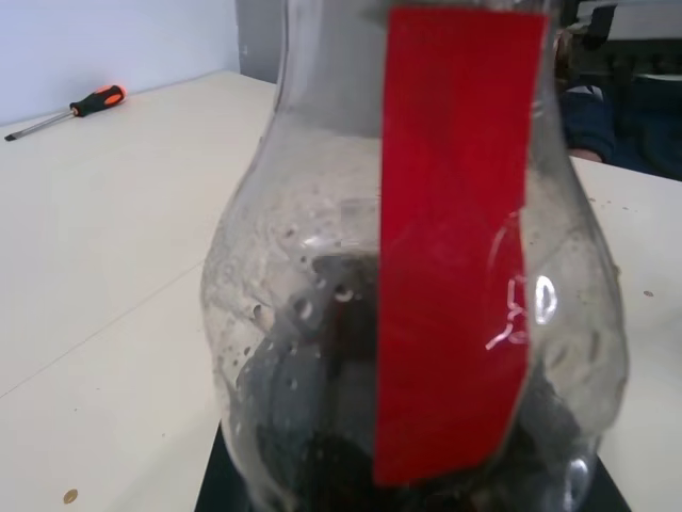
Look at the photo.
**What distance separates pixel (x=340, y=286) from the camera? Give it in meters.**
Estimated at 0.115 m.

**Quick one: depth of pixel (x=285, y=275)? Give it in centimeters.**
15.0 cm or so.

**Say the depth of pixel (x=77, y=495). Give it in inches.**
Estimated at 7.6 in.

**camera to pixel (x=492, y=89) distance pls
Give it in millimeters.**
Roughly 95 mm.

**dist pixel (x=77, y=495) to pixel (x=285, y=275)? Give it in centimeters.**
Approximately 15.0 cm.

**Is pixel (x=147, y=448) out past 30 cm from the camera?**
No.

